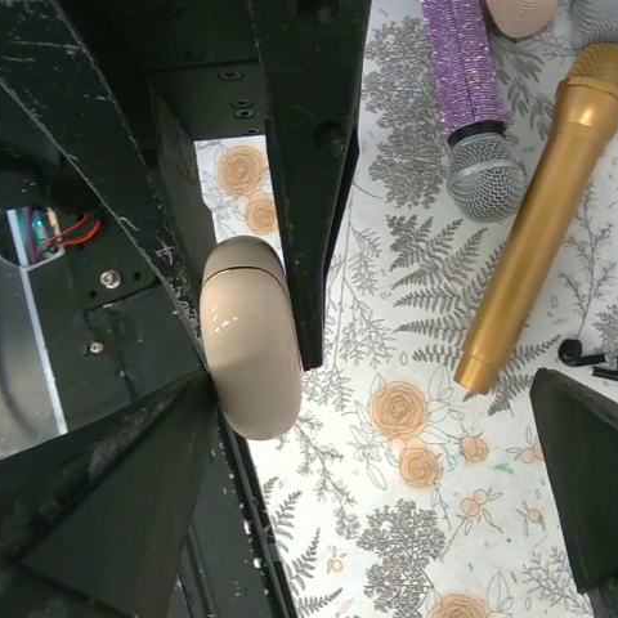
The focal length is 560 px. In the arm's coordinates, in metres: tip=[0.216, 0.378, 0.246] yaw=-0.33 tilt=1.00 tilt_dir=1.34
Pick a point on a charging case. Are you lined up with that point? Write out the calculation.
Charging case: pixel (249, 327)
Spot straight below the gripper: (436, 380)
Gap right in the image: about -0.027 m
Gap up in the image: about 0.014 m
Image right, in the arm's axes = (cos(yaw), sin(yaw)) = (cos(-0.33), sin(-0.33)) = (0.946, -0.324)
Image up, in the arm's axes = (-sin(yaw), cos(yaw)) = (0.324, 0.946)
Move = gap right * image right + gap up * image up = -0.027 * (0.946, -0.324) + 0.014 * (0.324, 0.946) = (-0.021, 0.022) m
Goal = tip + move = (0.216, 0.378) + (-0.021, 0.022) = (0.195, 0.400) m
Distance to move = sqrt((-0.021)^2 + 0.022^2) = 0.030 m
Lined up (within 0.02 m)? 0.030 >= 0.02, so no
